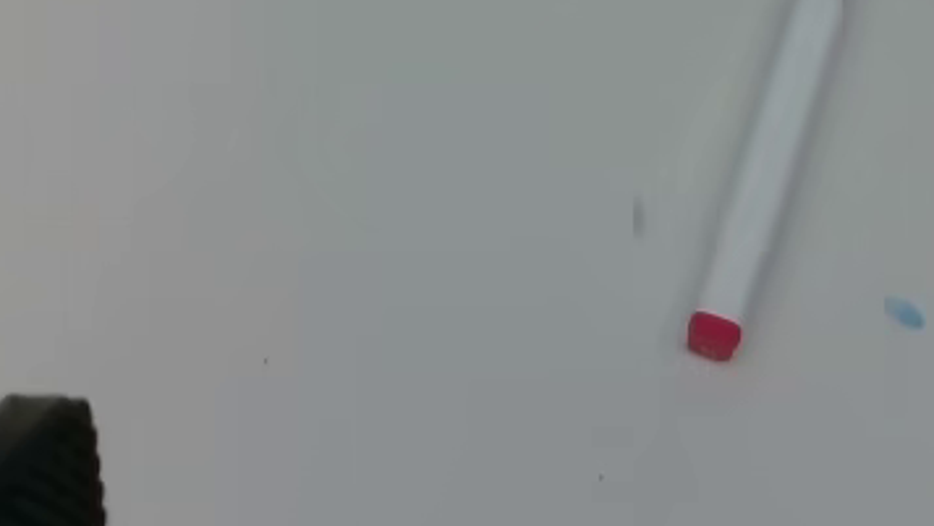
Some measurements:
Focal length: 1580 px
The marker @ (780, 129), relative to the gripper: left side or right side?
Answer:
It's right for the marker @ (780, 129).
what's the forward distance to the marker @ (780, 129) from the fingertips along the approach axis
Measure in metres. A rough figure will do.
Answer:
0.39 m.
